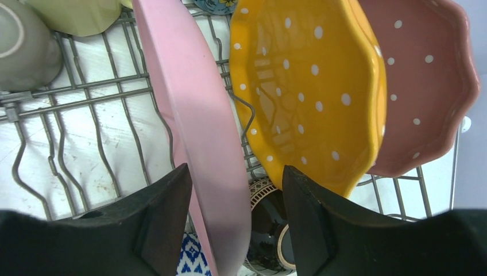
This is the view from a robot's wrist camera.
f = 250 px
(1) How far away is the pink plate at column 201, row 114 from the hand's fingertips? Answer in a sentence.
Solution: The straight-line distance between the gripper tips and the pink plate at column 201, row 114 is 5.9 cm.
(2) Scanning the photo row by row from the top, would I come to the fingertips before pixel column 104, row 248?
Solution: Yes.
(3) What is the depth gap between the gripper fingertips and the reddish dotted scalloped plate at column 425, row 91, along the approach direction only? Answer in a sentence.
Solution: Measured along the approach axis, the fingertips are short of the reddish dotted scalloped plate at column 425, row 91 by 7.6 cm.
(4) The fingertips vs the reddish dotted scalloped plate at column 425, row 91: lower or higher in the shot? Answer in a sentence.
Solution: In the shot, the fingertips appear lower than the reddish dotted scalloped plate at column 425, row 91.
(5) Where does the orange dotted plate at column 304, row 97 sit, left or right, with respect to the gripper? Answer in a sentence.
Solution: To bring the tool in line with the orange dotted plate at column 304, row 97, nudge it right.
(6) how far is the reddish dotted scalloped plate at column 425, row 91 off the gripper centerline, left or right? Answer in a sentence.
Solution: The horizontal offset in the image from the tool tip to the reddish dotted scalloped plate at column 425, row 91 is 15.3 cm right.
